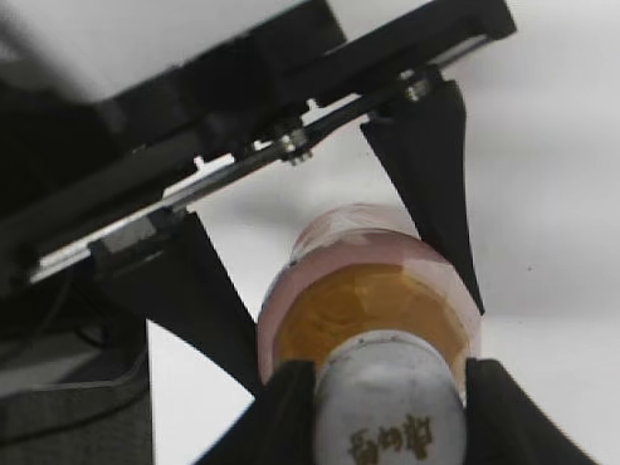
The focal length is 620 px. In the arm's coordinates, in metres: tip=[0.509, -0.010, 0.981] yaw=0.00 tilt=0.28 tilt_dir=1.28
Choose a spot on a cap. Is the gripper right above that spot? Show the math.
Cap: at (389, 434)
Spot straight below the gripper: (391, 408)
Offset right in the picture ≈ -0.002 m
Offset up in the picture ≈ 0.001 m
Picture right, in the arm's axes = (cos(yaw), sin(yaw)) = (cos(0.00), sin(0.00)) = (1.000, 0.000)
Picture up, in the arm's axes = (-sin(yaw), cos(yaw)) = (0.000, 1.000)
Move = offset right × picture right + offset up × picture up = -0.002 × (1.000, 0.000) + 0.001 × (0.000, 1.000) = (-0.002, 0.001) m
Goal = tip + move = (0.509, -0.010) + (-0.002, 0.001) = (0.507, -0.009) m
Length of the move = √((-0.002)² + 0.001²) = 0.002 m
Lined up (within 0.02 m)? 0.002 < 0.02, so yes
